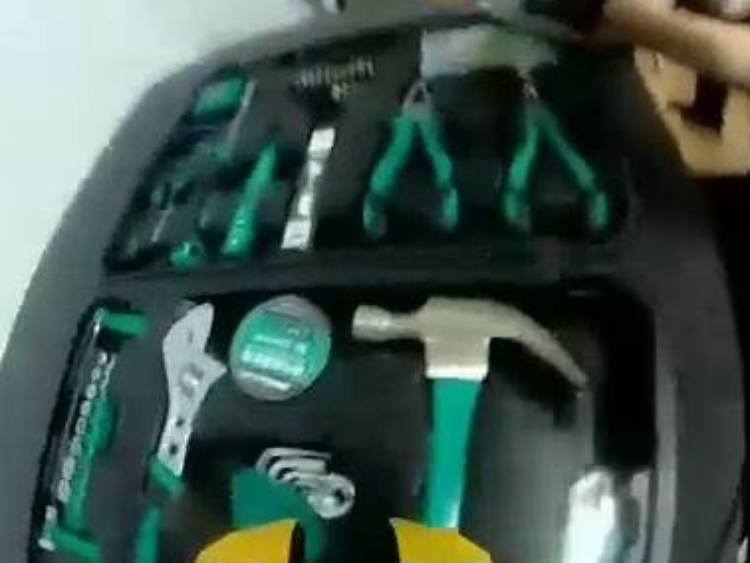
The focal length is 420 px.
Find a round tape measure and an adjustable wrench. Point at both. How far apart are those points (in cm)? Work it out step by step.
Round tape measure: at (280, 347), depth ≈ 20.5 cm
Adjustable wrench: at (177, 393), depth ≈ 22.3 cm
Gap in the image plane ≈ 6.8 cm
Depth gap = 22.3 − 20.5 = 1.8 cm
Straight-line distance = √(gap in the image plane² + depth gap²) = √(6.8² + 1.8²) = 7.0 cm
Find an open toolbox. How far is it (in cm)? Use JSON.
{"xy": [14, 437], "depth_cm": 31.9}
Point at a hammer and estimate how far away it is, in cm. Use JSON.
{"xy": [451, 357], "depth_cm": 17.8}
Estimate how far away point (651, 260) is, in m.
0.158
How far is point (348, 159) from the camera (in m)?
0.256
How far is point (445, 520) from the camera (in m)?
0.151
